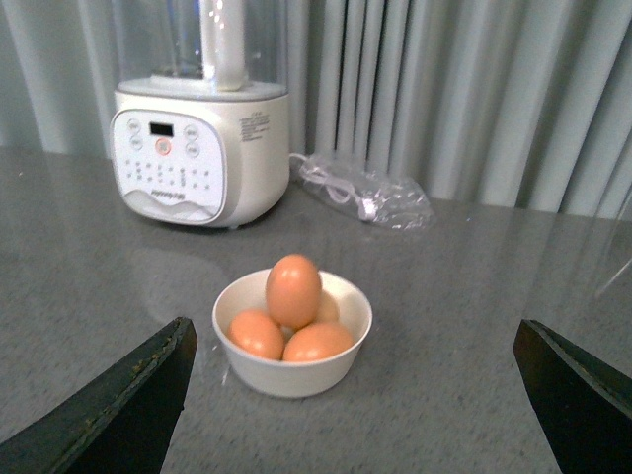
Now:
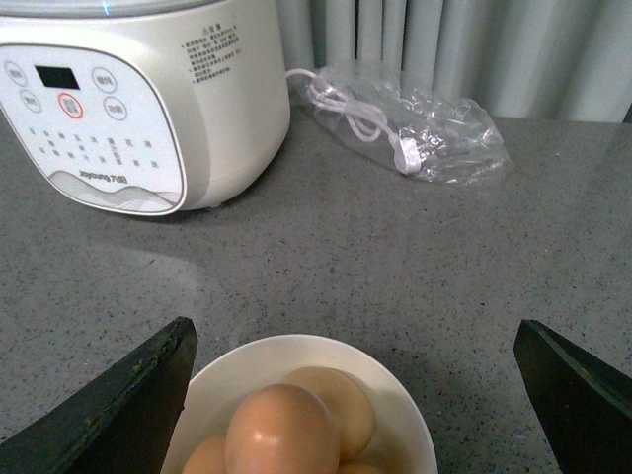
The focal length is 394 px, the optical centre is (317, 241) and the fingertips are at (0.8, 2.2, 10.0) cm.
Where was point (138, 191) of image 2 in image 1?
[190, 205]
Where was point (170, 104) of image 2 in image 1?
[227, 150]
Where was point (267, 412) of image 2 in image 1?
[290, 262]
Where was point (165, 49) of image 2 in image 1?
[230, 120]
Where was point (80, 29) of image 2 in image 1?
[185, 104]
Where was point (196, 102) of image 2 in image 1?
[240, 152]
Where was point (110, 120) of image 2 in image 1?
[186, 157]
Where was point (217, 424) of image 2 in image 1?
[245, 309]
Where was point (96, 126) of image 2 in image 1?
[175, 160]
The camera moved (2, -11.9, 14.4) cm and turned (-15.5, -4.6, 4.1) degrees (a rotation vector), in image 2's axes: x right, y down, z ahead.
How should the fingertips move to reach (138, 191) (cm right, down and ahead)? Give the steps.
Same point in image 1: (190, 205)
Lens distortion: small
Without the rotation = (190, 205) rotated by (15.5, 4.6, -4.1) degrees = (212, 103)
Parallax in y = 103 - 191 = -88 px
Pixels from centre = 103 - 241 = -138 px
Depth = (focal length · move down - pixels from centre · move ahead) / parallax = (394 · (-11.9) - (-138) · 14.4) / (-88) = (-4688.6 - (-1987.2)) / (-88) = -2701.4 / (-88) = 30.7 cm
Right of the camera = (x - centre x) · depth / focal length = (138 - 317) · 30.7 / 394 = -13.9 cm
Down from the camera = (y - centre y) · depth / focal length = (191 - 241) · 30.7 / 394 = -3.9 cm
Offset = (right, down, depth) - fingertips = (-13.9, -3.9, 30.7) - (0.8, 2.2, 10.0) = (-14.7, -6.1, 20.7) cm
Would closing now pinch that exact spot? no
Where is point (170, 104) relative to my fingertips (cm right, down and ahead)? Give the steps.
Same point in image 1: (227, 150)
Lens distortion: small
Without the rotation = (227, 150) rotated by (15.5, 4.6, -4.1) degrees = (241, 36)
Parallax in x = 241 - 170 = 71 px
Pixels from centre = 241 - 317 = -76 px
Depth = (focal length · move right - pixels from centre · move ahead) / parallax = (394 · 2 - (-76) · 14.4) / 71 = (788 - (-1094.4)) / 71 = 1882.4 / 71 = 26.5 cm
Right of the camera = (x - centre x) · depth / focal length = (170 - 317) · 26.5 / 394 = -9.9 cm
Down from the camera = (y - centre y) · depth / focal length = (104 - 241) · 26.5 / 394 = -9.2 cm
Offset = (right, down, depth) - fingertips = (-9.9, -9.2, 26.5) - (0.8, 2.2, 10.0) = (-10.7, -11.4, 16.5) cm
Would closing now pinch that exact spot? no
